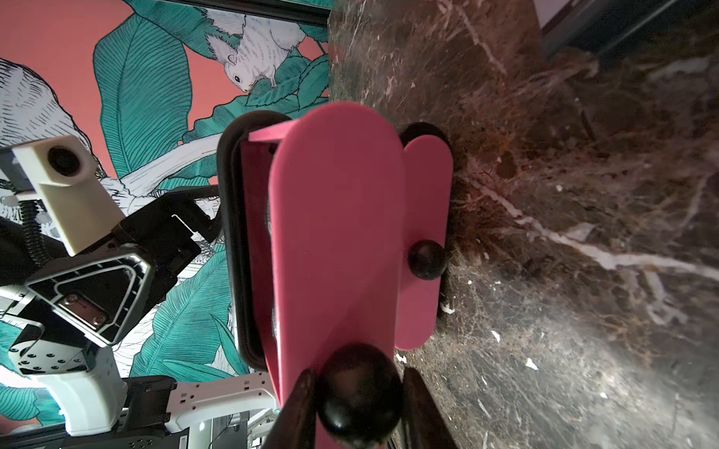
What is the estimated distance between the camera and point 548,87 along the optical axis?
15.0 centimetres

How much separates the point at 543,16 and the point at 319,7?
721 mm

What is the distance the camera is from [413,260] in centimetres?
20.8

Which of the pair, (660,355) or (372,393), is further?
(660,355)

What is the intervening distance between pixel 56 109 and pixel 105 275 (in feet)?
2.29

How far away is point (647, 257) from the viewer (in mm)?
113

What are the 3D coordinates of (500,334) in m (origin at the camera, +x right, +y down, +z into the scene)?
(0.101, 0.074, 0.188)

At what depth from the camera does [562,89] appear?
0.470ft

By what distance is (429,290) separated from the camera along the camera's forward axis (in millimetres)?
232

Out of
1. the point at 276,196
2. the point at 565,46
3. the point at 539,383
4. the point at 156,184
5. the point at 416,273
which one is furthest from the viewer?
the point at 156,184

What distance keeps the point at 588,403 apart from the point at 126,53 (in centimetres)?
92.2

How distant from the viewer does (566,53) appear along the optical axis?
0.463 feet

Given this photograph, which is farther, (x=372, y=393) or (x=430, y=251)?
(x=430, y=251)

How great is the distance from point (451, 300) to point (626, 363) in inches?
4.95

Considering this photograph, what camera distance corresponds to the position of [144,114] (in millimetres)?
629

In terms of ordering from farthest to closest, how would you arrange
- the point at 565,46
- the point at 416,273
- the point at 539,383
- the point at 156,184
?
the point at 156,184 > the point at 416,273 > the point at 539,383 > the point at 565,46

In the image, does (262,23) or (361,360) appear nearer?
(361,360)

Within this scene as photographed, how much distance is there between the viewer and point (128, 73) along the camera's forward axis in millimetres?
607

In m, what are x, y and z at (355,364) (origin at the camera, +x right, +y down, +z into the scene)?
(-0.002, 0.043, 0.086)

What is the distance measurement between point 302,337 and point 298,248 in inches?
1.17

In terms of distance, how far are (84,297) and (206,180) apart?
582 mm

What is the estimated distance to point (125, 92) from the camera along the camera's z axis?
612 millimetres

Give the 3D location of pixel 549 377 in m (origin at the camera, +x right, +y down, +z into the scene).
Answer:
(0.112, 0.084, 0.154)
